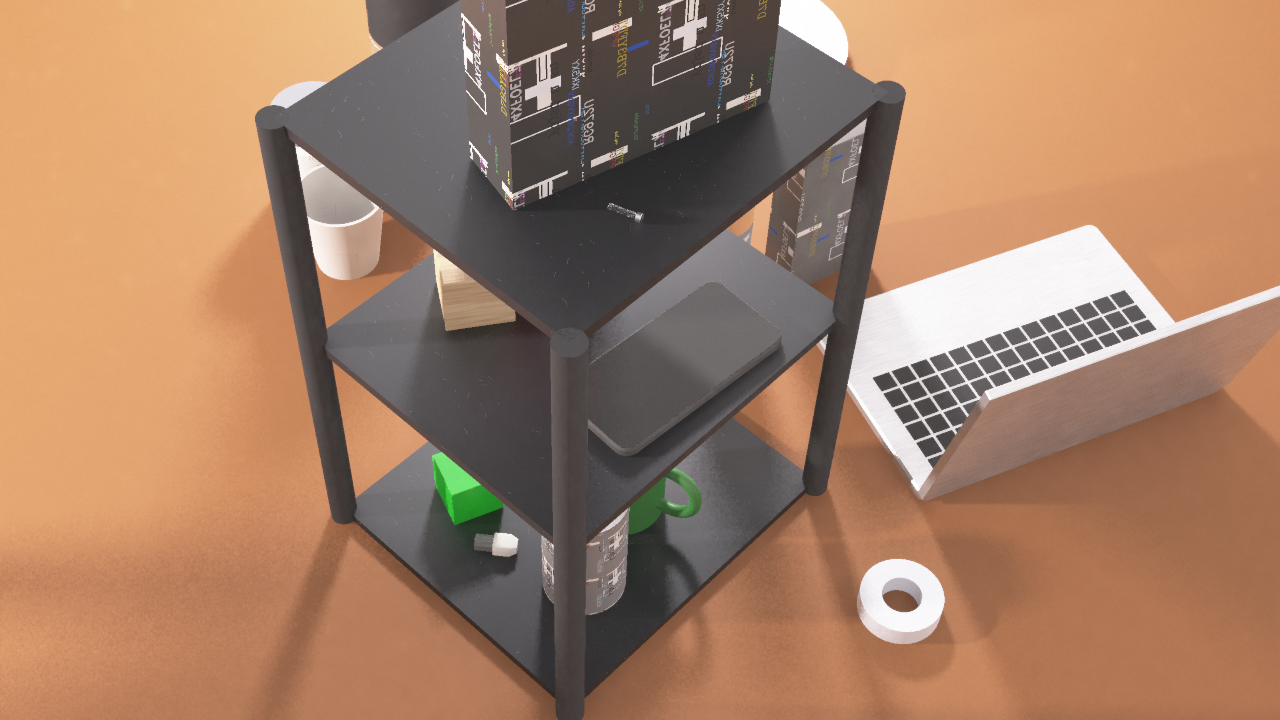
Question: What's the camera's distance to the cup @ 341,241?
A) 5.13m
B) 1.53m
C) 2.80m
D) 0.83m
Answer: B

Question: What is the depth value of the spot at pixel 429,338?
A) 2.22m
B) 1.25m
C) 3.95m
D) 0.70m
Answer: B

Question: What's the range from the camera to the plug @ 497,544?
A) 2.68m
B) 5.19m
C) 1.38m
Answer: C

Question: What's the as-the-crow-flies distance from the bolt @ 627,212 to the plug @ 497,544?
A) 0.44m
B) 3.91m
C) 1.88m
D) 0.91m
Answer: A

Question: Now find how far the cup @ 341,241 is from the spot at pixel 824,483.
A) 0.47m
B) 0.85m
Answer: A

Question: Work out how far the bolt @ 627,212 is from the camera's viewpoint.
A) 1.03m
B) 8.29m
C) 4.13m
D) 2.06m
Answer: A

Question: Looking at this photo, what's the depth of the spot at pixel 931,583?
A) 0.56m
B) 0.36m
C) 0.88m
D) 1.37m
Answer: D

